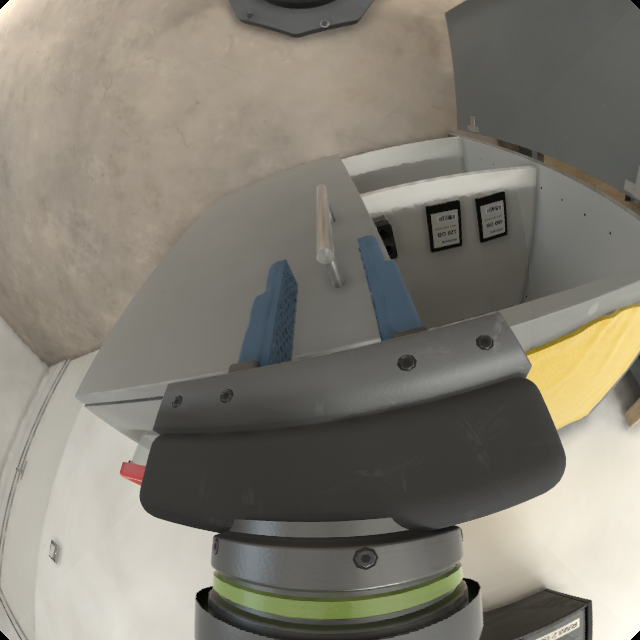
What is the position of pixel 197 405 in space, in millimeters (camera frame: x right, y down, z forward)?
(-37, 26, 73)

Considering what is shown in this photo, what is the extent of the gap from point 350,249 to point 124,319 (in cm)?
33.8

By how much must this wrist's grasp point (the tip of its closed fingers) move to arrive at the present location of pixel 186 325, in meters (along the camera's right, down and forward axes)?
(-0.136, 0.038, 0.093)

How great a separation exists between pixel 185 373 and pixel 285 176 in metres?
0.603

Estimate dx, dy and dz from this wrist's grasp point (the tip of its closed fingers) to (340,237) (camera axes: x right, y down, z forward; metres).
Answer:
(0.017, -0.051, 0.114)

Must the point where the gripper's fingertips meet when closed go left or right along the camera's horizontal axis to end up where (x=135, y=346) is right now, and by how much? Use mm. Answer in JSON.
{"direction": "left", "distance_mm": 214}

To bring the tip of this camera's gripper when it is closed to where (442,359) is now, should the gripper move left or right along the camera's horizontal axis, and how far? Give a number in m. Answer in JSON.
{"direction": "right", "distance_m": 0.026}

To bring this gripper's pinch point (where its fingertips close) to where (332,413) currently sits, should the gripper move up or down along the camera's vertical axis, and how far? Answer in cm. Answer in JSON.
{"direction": "down", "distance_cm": 5.4}

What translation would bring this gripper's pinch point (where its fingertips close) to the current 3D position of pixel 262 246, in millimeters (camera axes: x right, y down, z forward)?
(-74, -57, 165)

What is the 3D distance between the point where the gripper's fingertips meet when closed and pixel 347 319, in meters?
0.044

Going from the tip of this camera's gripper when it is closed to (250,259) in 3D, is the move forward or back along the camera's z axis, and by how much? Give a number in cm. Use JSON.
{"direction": "forward", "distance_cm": 14.9}

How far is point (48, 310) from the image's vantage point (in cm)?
115.3

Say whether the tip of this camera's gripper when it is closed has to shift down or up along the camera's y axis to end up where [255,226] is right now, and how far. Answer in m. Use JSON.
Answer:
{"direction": "up", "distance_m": 0.110}

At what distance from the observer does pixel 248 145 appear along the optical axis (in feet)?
2.342

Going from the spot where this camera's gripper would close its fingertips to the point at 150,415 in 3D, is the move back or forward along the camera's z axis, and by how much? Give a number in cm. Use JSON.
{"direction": "forward", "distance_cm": 8.5}

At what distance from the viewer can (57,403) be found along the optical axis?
1137 millimetres

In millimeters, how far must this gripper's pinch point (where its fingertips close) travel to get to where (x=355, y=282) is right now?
57

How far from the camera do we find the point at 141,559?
0.390m

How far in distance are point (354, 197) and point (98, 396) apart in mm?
411

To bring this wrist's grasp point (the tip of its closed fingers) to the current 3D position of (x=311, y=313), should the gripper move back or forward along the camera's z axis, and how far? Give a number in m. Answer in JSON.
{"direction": "forward", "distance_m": 0.043}
